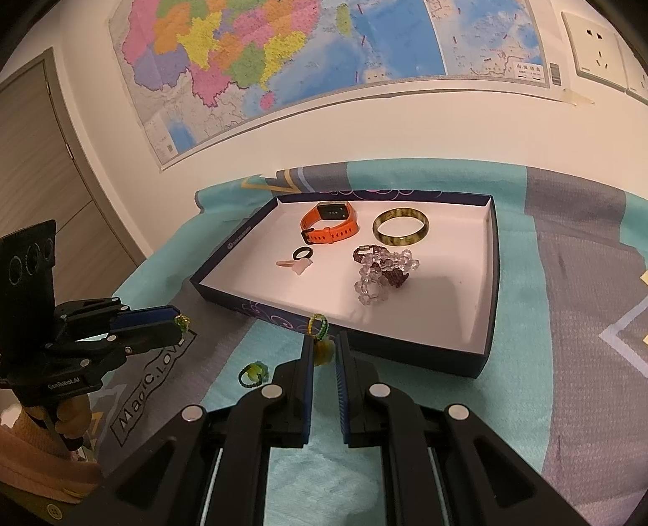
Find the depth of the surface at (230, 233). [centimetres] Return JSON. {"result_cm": 39.9}
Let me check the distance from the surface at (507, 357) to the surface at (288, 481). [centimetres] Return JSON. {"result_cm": 16.5}
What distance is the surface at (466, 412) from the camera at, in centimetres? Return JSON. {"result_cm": 6.0}
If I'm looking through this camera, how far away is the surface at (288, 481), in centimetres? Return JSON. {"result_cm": 11.4}
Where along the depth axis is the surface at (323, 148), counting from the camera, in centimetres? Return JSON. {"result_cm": 37.8}
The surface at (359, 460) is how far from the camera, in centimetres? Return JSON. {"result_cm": 11.6}
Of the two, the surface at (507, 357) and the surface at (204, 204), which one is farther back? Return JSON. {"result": "surface at (204, 204)"}
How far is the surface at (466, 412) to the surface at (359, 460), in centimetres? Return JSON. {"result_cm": 9.2}
